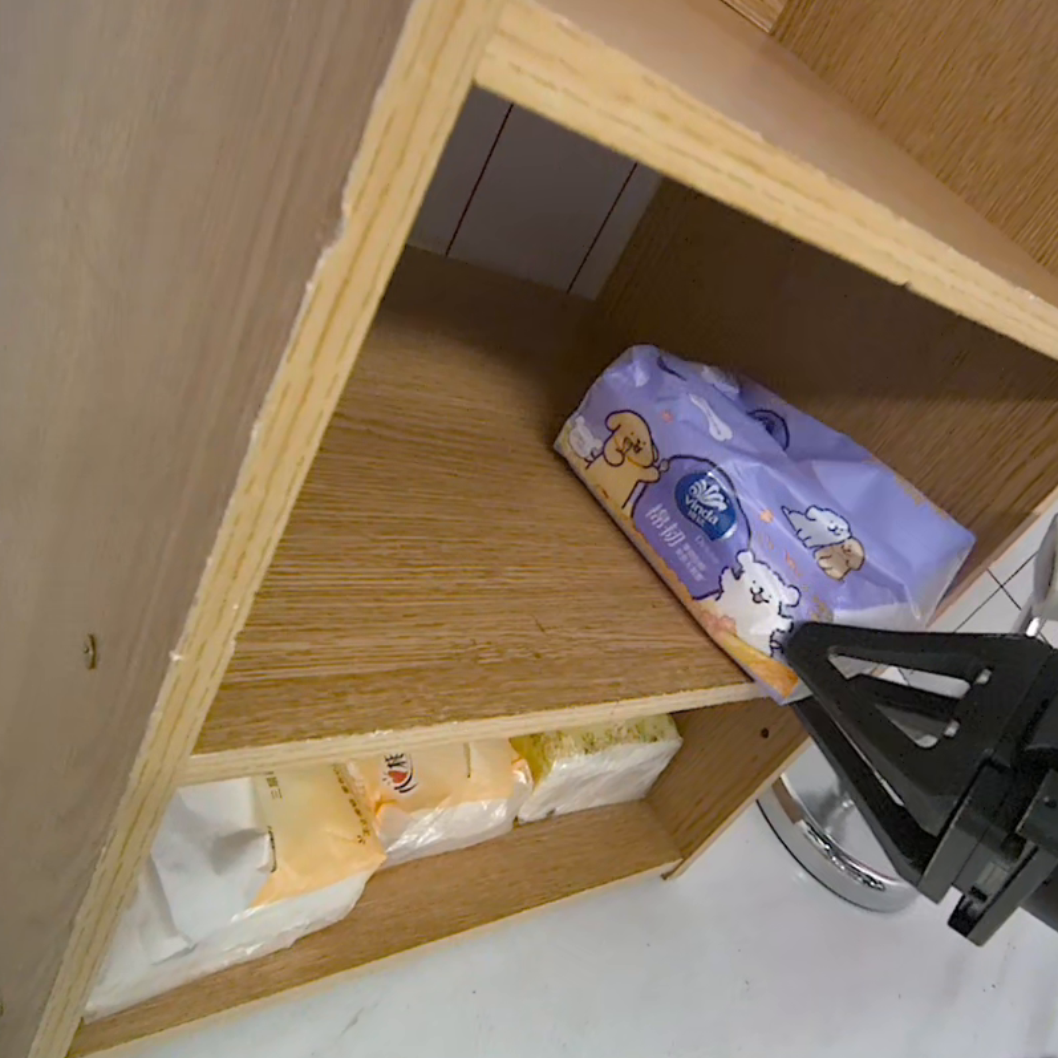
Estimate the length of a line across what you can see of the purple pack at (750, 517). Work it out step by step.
Actual span: about 9.0 cm
Opposite edges: (683, 599), (825, 426)
Span in the image = sqrt((825 - 683)^2 + (599 - 426)^2) = 224 px
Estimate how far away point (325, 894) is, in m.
0.303
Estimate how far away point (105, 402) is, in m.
0.195
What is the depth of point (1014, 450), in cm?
35.1
